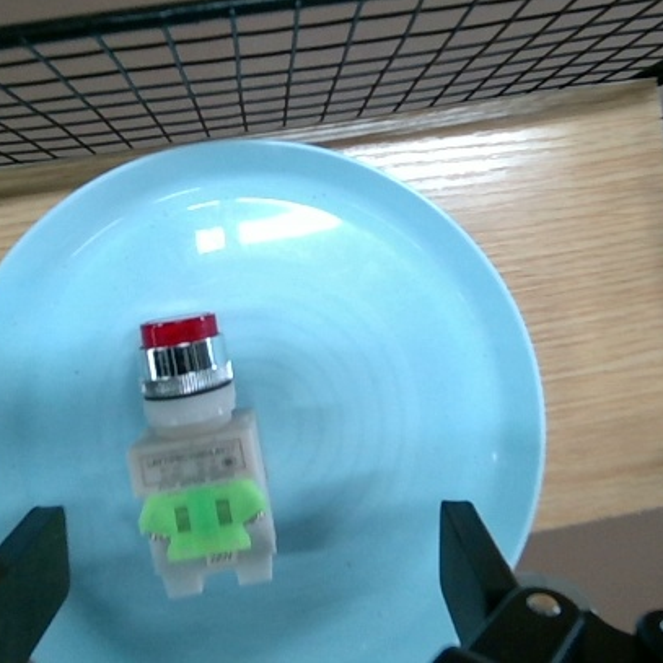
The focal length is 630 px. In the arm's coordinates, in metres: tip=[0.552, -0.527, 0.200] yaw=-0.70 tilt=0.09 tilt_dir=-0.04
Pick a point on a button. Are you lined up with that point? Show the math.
Button: pixel (193, 455)
Spot straight below the gripper: (256, 479)
Gap right in the picture: about -0.019 m
Gap up in the picture: about 0.009 m
Picture right, in the arm's axes = (cos(yaw), sin(yaw)) = (cos(-0.70), sin(-0.70)) = (0.765, -0.644)
Picture up, in the arm's axes = (-sin(yaw), cos(yaw)) = (0.644, 0.765)
Move = gap right * picture right + gap up * picture up = -0.019 * (0.765, -0.644) + 0.009 * (0.644, 0.765) = (-0.009, 0.019) m
Target = tip + move = (0.552, -0.527) + (-0.009, 0.019) = (0.543, -0.508) m
Distance to move = sqrt((-0.009)^2 + 0.019^2) = 0.021 m
Lined up (within 0.02 m)? 0.021 >= 0.02, so no
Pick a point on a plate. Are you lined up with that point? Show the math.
Plate: pixel (390, 354)
Spot straight below the gripper: (256, 479)
Gap right in the picture: about 0.047 m
Gap up in the picture: about 0.034 m
Picture right, in the arm's axes = (cos(yaw), sin(yaw)) = (cos(-0.70), sin(-0.70)) = (0.765, -0.644)
Picture up, in the arm's axes = (-sin(yaw), cos(yaw)) = (0.644, 0.765)
Move = gap right * picture right + gap up * picture up = 0.047 * (0.765, -0.644) + 0.034 * (0.644, 0.765) = (0.058, -0.004) m
Target = tip + move = (0.552, -0.527) + (0.058, -0.004) = (0.610, -0.531) m
Distance to move = sqrt(0.058^2 + (-0.004)^2) = 0.058 m
Lined up (within 0.02 m)? 0.058 >= 0.02, so no
